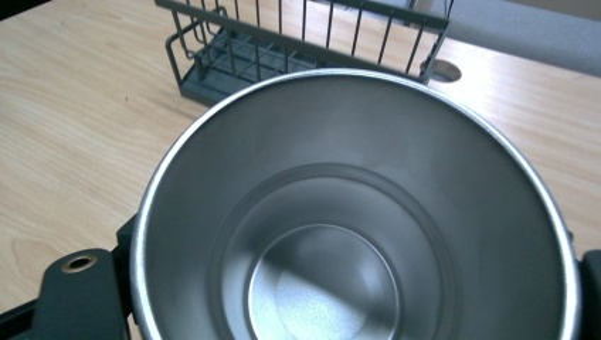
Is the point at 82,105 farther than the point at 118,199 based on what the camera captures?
Yes

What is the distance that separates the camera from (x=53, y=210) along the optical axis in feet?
0.798

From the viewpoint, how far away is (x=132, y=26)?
1.379 ft

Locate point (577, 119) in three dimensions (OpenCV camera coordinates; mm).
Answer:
(297, -54, 327)

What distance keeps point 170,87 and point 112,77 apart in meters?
0.073

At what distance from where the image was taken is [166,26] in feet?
1.388

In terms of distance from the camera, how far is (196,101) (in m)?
0.326

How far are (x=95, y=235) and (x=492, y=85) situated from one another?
0.430 metres

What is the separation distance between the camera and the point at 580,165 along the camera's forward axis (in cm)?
28.8

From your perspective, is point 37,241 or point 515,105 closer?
point 37,241

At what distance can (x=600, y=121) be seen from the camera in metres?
0.327

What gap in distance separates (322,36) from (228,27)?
211 millimetres

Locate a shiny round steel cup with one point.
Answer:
[355, 213]

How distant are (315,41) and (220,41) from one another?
13.5 centimetres

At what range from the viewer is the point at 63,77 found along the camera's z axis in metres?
0.347

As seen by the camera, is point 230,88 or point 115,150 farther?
point 230,88

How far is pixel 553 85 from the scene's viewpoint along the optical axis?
0.364m

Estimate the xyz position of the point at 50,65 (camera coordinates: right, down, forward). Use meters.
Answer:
(-0.294, -0.122, 0.360)
